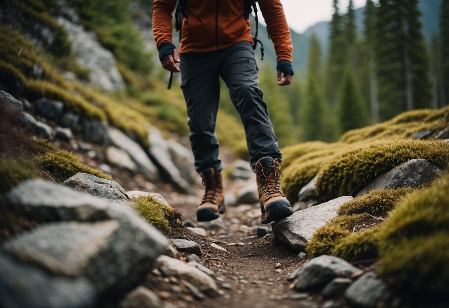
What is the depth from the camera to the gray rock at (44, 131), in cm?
453.5
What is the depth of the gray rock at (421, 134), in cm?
415.2
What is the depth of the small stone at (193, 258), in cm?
233.6
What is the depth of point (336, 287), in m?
1.72
